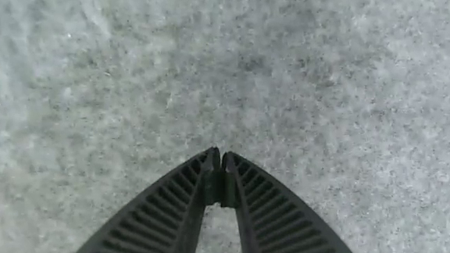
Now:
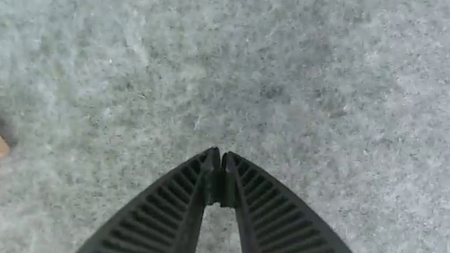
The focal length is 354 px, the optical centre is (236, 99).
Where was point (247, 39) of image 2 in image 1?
[221, 6]
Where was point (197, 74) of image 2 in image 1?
[166, 46]
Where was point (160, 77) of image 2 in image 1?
[126, 52]
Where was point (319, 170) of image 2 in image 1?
[306, 147]
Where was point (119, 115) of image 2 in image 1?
[83, 95]
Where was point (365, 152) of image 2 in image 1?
[355, 125]
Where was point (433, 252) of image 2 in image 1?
[432, 229]
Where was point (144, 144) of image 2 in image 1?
[112, 126]
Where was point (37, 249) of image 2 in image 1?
[2, 246]
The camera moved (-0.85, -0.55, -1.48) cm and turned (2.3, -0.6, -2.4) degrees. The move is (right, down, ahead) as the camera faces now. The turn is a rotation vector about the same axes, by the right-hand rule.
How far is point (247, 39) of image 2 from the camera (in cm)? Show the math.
Same point in image 1: (221, 6)
Lens distortion: small
With the camera's turn undone = (221, 6) rotated by (-2.3, 0.6, 2.4) degrees = (228, 21)
Parallax in x = 228 - 247 = -19 px
Pixels from centre = 228 - 236 = -8 px
Depth = (focal length * move right - pixels from centre * move ahead) / parallax = (354 * (-0.85) - (-8) * (-1.48)) / (-19) = (-300.9 - 11.84) / (-19) = -312.74 / (-19) = 16.5 cm
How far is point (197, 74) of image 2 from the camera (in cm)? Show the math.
Same point in image 1: (166, 46)
Lens distortion: small
With the camera's turn undone = (166, 46) rotated by (-2.3, 0.6, 2.4) degrees = (172, 58)
Parallax in x = 172 - 197 = -25 px
Pixels from centre = 172 - 236 = -64 px
Depth = (focal length * move right - pixels from centre * move ahead) / parallax = (354 * (-0.85) - (-64) * (-1.48)) / (-25) = (-300.9 - 94.72) / (-25) = -395.62 / (-25) = 15.8 cm
